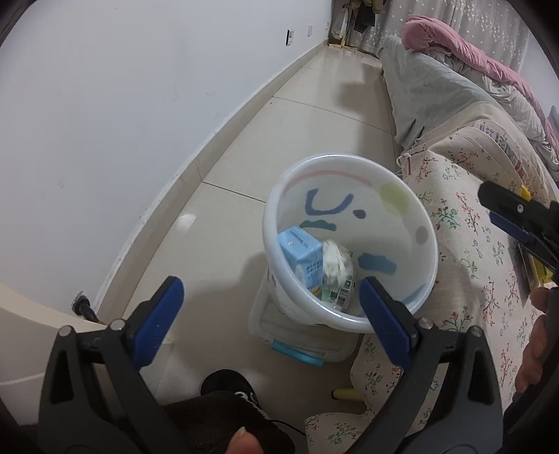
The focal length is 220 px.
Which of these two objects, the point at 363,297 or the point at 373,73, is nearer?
the point at 363,297

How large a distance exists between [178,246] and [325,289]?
0.361 m

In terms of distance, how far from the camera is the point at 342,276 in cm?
29.2

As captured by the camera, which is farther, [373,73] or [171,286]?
[373,73]

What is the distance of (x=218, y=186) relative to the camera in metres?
0.587

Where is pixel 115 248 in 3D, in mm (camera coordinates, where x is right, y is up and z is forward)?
(-312, -58, 350)

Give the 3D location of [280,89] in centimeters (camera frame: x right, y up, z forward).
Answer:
(4.8, 65.5, 93.7)

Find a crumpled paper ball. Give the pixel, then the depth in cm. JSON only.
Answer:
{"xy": [333, 260], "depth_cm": 26.3}

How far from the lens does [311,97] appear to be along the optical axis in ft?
2.998

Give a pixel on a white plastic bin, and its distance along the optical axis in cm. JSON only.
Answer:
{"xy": [412, 195], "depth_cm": 20.9}

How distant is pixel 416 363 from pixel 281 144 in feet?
2.353

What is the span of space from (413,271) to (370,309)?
153 millimetres

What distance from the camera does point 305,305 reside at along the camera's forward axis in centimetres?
14.6

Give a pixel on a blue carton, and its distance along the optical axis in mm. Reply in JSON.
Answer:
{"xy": [304, 255], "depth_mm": 225}

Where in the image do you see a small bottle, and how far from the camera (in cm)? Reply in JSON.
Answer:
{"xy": [339, 295], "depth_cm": 29.4}

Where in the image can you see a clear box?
(297, 338)

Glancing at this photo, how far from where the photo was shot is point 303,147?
69.8 cm

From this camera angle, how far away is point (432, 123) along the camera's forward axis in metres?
0.409

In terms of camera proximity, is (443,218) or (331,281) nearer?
(443,218)

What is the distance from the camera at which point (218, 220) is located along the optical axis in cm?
53.1

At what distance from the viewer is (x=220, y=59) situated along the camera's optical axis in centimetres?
43.6

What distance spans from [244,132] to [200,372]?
73.6 cm
